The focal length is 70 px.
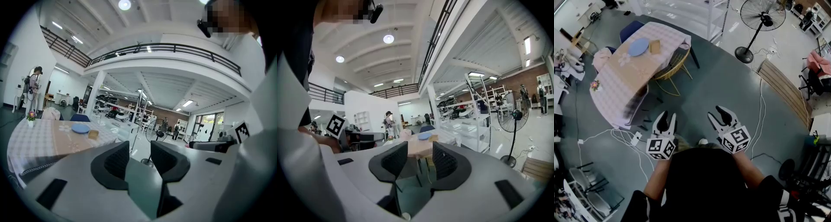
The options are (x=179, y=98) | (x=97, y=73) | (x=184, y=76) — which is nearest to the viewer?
(x=184, y=76)

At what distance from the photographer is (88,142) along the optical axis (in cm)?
50.8

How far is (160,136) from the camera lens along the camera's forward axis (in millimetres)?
1629

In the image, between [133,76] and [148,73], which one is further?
[133,76]

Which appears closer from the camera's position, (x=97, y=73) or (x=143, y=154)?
(x=143, y=154)

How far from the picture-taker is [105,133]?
0.836 meters

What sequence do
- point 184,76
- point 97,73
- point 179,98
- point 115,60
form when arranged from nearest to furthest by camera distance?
point 184,76
point 115,60
point 97,73
point 179,98

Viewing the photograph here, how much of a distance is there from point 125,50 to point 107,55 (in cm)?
125.3

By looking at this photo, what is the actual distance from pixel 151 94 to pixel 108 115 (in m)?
3.180

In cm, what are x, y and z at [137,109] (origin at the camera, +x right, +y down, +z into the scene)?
(-4.8, -1.1, 155.3)

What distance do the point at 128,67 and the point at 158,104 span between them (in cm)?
396.4

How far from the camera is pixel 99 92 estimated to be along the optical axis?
8.036 feet

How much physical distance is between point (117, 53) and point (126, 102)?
344.4 cm

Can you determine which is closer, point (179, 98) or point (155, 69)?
point (155, 69)

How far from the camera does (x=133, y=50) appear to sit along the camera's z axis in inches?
85.62

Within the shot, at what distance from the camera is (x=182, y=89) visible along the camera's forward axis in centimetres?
243.8

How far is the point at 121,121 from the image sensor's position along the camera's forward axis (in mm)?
1825

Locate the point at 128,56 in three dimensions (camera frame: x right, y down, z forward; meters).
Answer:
(-0.363, -1.696, 1.699)

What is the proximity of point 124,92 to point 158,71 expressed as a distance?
1.112 m

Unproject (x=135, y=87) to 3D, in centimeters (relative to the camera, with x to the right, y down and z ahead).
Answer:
(-30.3, -148.8, 415.5)

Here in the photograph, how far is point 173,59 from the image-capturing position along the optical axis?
1293mm

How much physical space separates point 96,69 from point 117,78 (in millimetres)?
1233

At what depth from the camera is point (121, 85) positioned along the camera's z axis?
4.271m
